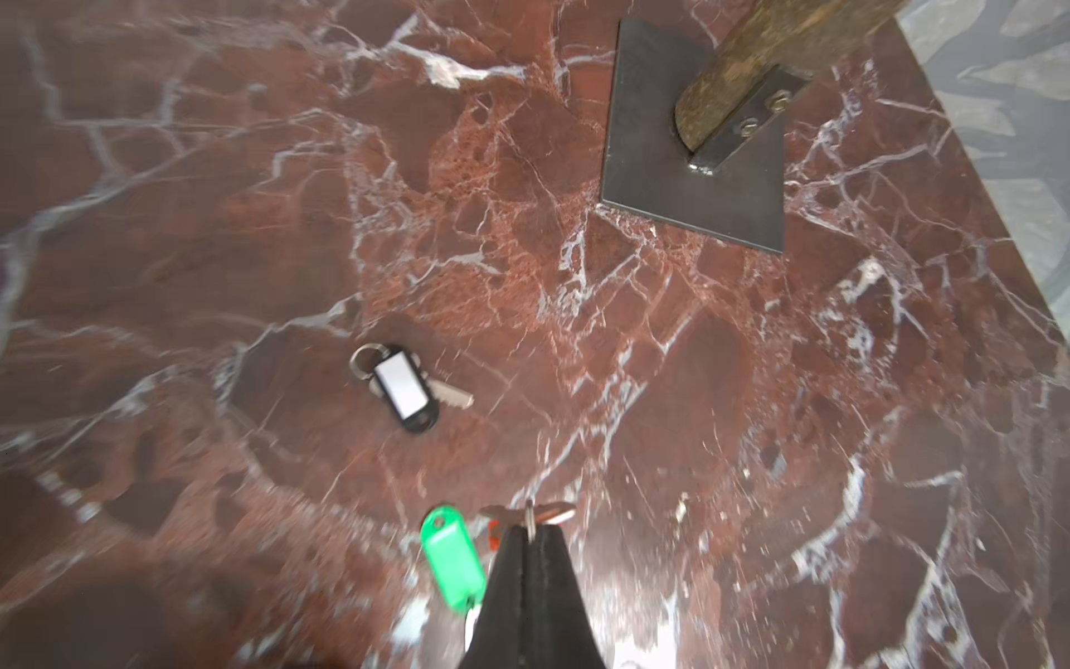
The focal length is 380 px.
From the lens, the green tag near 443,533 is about 19 centimeters away.
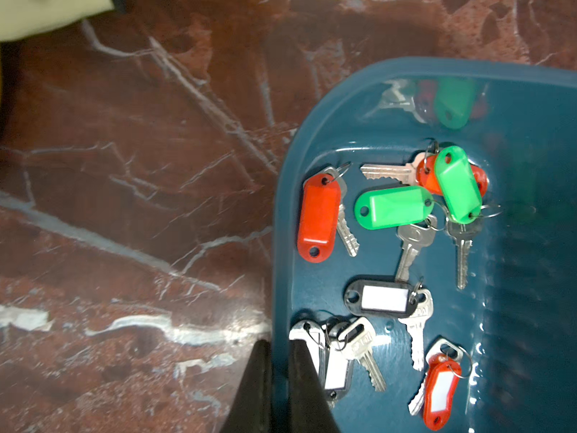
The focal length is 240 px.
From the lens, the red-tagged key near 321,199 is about 14 centimeters away.
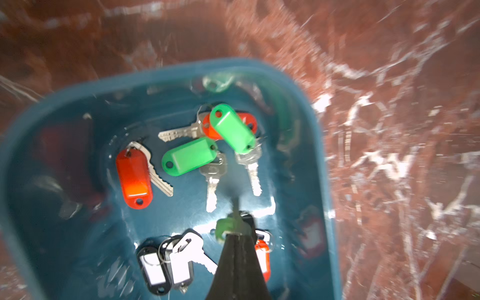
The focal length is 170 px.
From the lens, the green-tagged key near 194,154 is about 14 centimeters away.
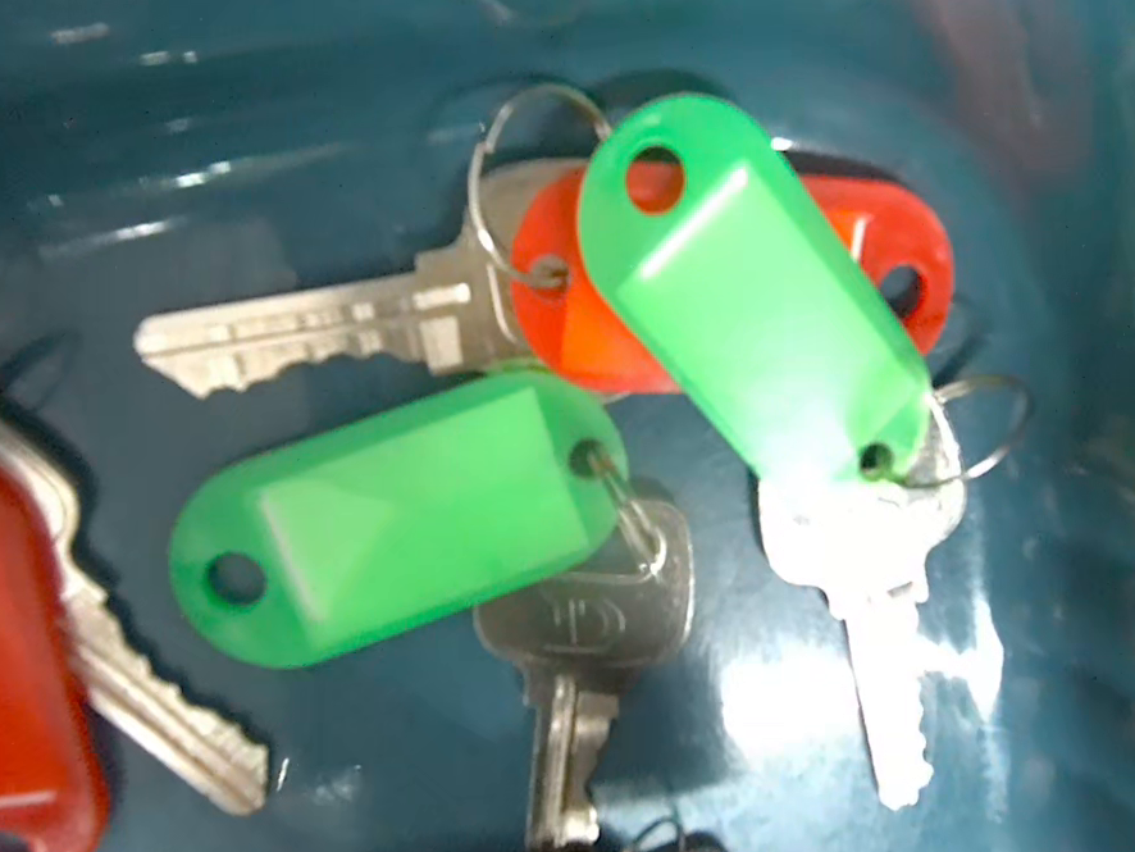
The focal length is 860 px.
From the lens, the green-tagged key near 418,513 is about 9 centimeters away.
